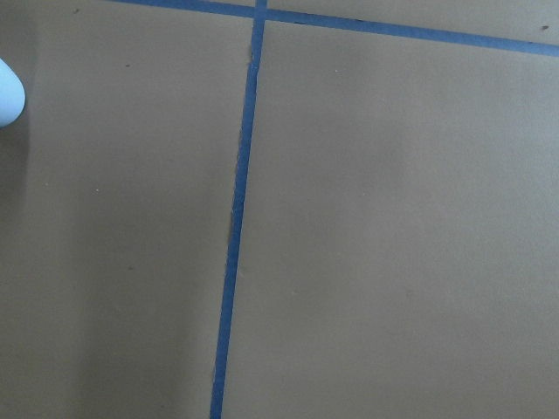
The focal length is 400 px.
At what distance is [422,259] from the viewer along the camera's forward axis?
363 mm

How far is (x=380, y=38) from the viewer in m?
0.363

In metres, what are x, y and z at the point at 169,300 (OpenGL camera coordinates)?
(-0.097, -0.081, -0.354)

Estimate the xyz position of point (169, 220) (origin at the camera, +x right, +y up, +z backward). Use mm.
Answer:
(-98, -11, -355)

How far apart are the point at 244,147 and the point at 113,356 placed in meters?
0.216

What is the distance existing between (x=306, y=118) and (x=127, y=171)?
0.539 feet

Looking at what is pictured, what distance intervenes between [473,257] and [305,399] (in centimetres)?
19.7

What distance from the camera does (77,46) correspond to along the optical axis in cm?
35.2

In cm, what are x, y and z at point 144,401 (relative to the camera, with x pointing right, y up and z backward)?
(-11.9, -16.9, -35.3)

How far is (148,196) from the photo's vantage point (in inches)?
13.93

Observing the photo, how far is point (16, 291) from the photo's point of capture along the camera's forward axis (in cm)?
34.9

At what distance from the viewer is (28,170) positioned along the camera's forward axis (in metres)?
0.350

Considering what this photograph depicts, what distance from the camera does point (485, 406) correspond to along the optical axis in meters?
0.364

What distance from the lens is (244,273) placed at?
0.357 meters

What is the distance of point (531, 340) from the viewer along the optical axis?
367 mm

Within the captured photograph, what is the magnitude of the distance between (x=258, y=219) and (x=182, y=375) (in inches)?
6.00

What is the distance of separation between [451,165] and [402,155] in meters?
0.045

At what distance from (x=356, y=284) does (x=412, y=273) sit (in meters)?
0.051
